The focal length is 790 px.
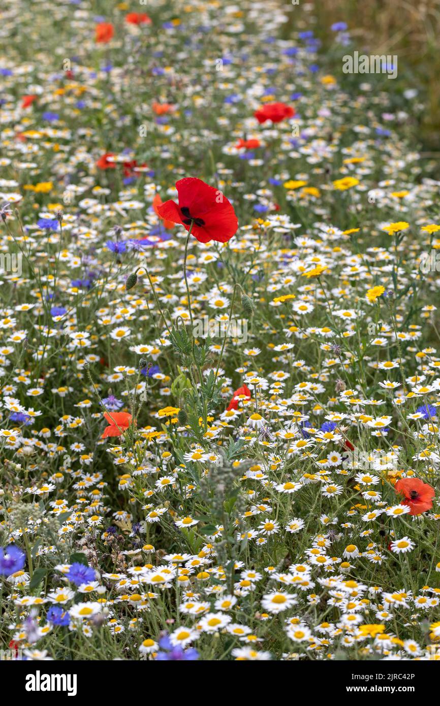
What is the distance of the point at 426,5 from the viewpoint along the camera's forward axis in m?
7.05

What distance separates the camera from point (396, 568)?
7.61 feet

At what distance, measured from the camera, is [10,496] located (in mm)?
2375

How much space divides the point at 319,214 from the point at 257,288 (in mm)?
1366

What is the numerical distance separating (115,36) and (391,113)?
2.58 metres

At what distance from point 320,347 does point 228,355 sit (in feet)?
1.45

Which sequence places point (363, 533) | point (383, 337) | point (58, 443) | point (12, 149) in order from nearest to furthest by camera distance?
1. point (363, 533)
2. point (58, 443)
3. point (383, 337)
4. point (12, 149)

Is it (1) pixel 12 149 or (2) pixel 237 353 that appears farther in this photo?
(1) pixel 12 149

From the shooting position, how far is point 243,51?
734 cm

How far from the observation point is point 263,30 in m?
8.26

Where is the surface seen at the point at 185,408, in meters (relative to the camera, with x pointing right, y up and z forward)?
(-0.12, -0.19, 2.66)

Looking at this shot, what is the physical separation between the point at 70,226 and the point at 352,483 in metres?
1.80

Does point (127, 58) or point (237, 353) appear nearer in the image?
point (237, 353)

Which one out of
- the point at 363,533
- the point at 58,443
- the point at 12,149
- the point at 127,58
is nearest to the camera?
the point at 363,533

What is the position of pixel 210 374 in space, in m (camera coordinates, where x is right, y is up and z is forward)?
(-0.03, -0.06, 2.38)

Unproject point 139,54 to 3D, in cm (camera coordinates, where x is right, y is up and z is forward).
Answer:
(-54, 200, 527)

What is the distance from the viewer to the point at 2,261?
11.8 feet

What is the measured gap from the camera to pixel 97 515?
2.58 metres

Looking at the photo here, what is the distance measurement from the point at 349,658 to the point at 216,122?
4.43 metres

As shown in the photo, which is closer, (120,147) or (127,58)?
(120,147)

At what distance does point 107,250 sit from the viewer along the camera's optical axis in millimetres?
3791

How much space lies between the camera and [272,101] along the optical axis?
5.79m

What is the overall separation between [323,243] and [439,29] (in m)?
3.98
